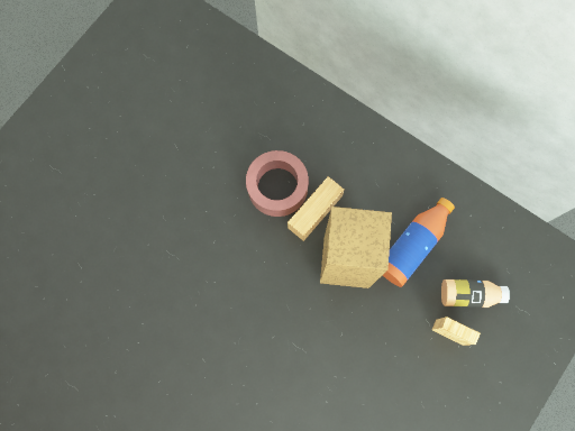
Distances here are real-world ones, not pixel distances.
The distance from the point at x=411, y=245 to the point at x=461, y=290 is 11.5 cm.
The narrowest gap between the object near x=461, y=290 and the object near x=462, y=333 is 2.5 cm.
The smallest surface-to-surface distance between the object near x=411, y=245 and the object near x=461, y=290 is 5.0 cm.
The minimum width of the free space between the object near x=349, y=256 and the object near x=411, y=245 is 0.8 cm.
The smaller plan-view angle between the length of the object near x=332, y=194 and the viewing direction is 44°.
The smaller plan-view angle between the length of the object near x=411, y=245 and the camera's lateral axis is 50°.
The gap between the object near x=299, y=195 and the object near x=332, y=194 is 0.9 cm.
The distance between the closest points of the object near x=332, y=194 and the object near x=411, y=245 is 13.1 cm.
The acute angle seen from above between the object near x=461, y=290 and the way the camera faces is 85°.
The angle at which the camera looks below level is 77°.
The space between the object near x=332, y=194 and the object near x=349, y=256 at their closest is 2.5 cm.
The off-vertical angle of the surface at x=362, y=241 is 90°.
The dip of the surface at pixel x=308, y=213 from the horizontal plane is 0°.
